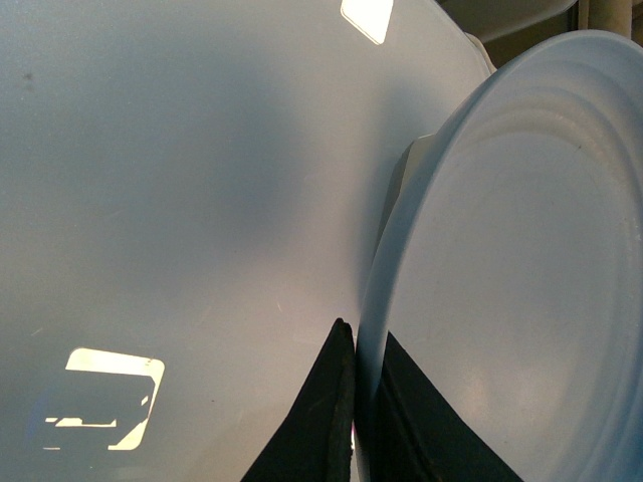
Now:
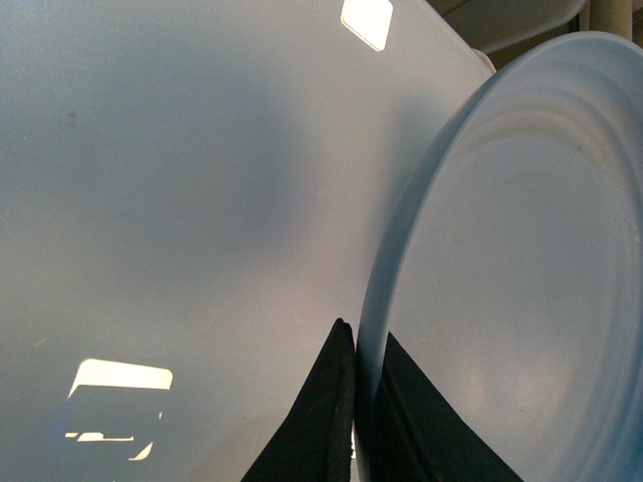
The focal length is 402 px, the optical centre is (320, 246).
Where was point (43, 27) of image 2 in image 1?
out of view
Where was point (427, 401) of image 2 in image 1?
on the gripper
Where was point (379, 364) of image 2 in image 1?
on the gripper
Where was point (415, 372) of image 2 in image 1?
on the gripper
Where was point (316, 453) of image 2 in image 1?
on the gripper
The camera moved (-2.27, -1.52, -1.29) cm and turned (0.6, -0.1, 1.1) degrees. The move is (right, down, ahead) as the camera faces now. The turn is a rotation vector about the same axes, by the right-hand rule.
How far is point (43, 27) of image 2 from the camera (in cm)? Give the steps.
In image 1: out of view, so can't triangulate
Depth ≈ 27.1 cm
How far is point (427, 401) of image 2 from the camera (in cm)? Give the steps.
In image 1: it moves with the camera, so can't triangulate
Depth ≈ 7.3 cm
